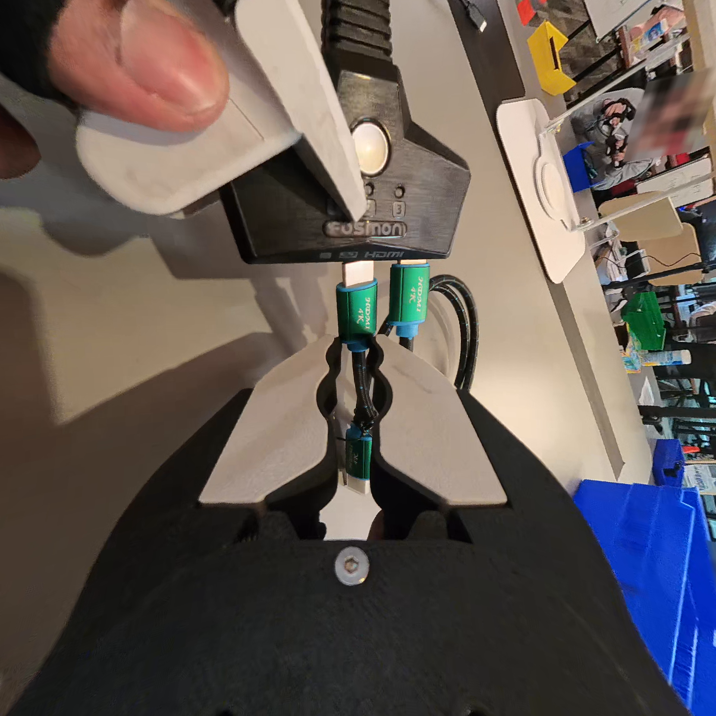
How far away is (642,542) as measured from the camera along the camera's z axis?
294 mm

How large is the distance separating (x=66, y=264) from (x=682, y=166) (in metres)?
2.92

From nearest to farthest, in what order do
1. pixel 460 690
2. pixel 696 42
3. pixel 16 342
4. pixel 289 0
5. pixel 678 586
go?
1. pixel 460 690
2. pixel 289 0
3. pixel 16 342
4. pixel 678 586
5. pixel 696 42

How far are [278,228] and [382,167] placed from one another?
0.04 m

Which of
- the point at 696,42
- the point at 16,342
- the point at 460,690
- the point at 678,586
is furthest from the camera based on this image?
the point at 696,42

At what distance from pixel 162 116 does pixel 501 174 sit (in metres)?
0.38

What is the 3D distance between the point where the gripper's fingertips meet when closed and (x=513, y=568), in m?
0.11

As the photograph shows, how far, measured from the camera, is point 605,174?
1.68 metres

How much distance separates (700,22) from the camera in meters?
0.29

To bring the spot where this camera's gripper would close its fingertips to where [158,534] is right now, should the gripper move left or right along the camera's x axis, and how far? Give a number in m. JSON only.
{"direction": "left", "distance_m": 0.038}

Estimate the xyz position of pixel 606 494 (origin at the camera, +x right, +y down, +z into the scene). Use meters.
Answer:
(0.298, 0.164, 0.361)

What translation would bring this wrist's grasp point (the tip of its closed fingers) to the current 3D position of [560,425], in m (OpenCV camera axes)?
(0.255, 0.093, 0.232)

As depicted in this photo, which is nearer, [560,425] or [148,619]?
[148,619]

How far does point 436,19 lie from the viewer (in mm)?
296

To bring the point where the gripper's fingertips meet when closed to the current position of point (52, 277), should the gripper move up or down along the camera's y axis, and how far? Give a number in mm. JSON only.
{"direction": "up", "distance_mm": 24}

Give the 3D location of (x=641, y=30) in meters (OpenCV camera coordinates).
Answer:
(2.317, -2.673, 2.454)

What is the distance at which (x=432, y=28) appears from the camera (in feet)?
0.95

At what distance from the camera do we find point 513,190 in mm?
357

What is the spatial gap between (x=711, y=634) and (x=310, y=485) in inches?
23.31

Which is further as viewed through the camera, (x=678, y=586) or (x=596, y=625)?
(x=678, y=586)

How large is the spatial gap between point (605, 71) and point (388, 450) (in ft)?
18.69

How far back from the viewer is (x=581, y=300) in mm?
451

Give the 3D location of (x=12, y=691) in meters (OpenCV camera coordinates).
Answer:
(-0.123, 0.119, 0.107)

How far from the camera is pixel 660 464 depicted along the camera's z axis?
1.87m

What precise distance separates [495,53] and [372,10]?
404mm

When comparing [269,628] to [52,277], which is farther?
[52,277]

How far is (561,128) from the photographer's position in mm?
1605
